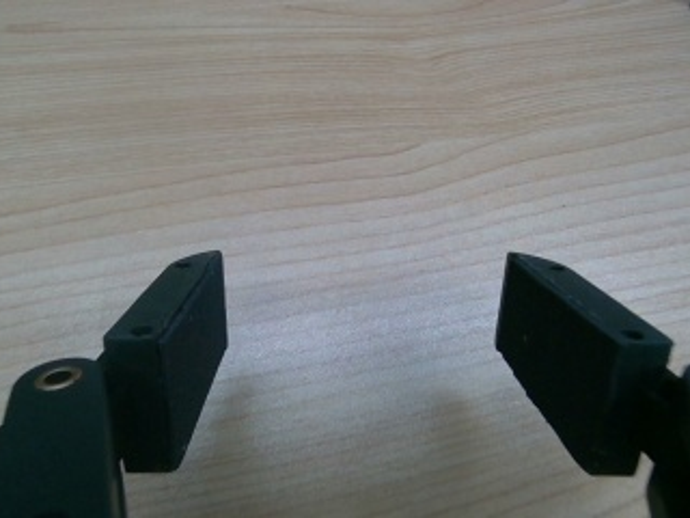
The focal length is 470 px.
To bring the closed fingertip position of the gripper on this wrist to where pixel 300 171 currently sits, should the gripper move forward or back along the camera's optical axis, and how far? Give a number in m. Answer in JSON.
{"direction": "forward", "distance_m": 0.041}

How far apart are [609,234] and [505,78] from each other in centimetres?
7.8

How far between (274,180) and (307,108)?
0.120ft

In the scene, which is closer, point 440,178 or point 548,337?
point 548,337

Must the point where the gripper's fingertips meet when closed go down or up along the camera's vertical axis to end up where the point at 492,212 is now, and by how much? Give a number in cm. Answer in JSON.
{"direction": "up", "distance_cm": 2.1}

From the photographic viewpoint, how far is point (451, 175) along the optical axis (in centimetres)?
15.8

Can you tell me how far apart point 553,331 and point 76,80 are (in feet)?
0.593

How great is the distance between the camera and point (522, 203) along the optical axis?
0.506 ft

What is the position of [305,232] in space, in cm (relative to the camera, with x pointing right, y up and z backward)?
(-1.2, 0.8, -14.0)

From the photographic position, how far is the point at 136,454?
7.0 cm

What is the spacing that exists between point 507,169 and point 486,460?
96mm

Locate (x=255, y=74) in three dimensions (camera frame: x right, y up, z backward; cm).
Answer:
(-3.5, 7.2, -17.9)

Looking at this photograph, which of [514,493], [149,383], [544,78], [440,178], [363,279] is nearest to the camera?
[149,383]

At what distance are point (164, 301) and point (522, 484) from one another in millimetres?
89

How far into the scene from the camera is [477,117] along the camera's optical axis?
0.175m

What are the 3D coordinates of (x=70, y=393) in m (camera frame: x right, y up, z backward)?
(-0.036, -0.018, -0.059)

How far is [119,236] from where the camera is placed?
0.439 feet

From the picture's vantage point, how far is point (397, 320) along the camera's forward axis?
12.8 centimetres

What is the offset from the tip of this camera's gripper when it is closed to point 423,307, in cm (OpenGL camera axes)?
(1.8, -0.7, -1.8)

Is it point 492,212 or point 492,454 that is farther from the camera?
point 492,212

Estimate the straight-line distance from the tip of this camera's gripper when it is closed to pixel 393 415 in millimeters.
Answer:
32

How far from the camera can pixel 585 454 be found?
76 millimetres

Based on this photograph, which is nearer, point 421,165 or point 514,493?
point 514,493

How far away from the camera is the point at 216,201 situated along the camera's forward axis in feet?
0.472

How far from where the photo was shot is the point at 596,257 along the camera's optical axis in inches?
5.70

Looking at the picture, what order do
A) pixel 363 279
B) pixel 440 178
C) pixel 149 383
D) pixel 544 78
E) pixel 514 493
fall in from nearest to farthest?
pixel 149 383
pixel 514 493
pixel 363 279
pixel 440 178
pixel 544 78

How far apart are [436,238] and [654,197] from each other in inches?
3.10
